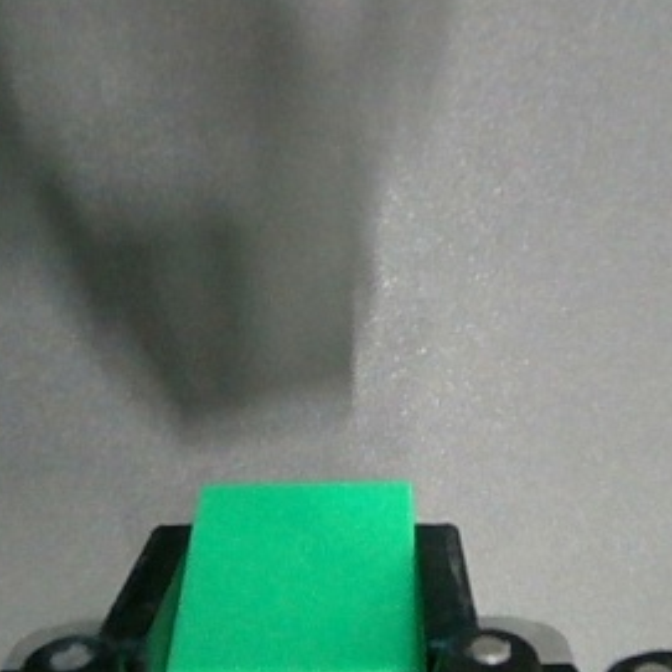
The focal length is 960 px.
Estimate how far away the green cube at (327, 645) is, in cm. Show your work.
Physical span ≈ 3.4 cm
Opposite edges: (172, 645), (422, 645)
Span in pixels = 422 − 172 = 250 px
Distance = focal length × physical span ÷ span in pixels = 960 × 3.4 ÷ 250 = 13.1 cm
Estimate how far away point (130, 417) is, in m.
0.18
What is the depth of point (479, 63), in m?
0.15
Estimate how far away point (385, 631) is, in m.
0.13
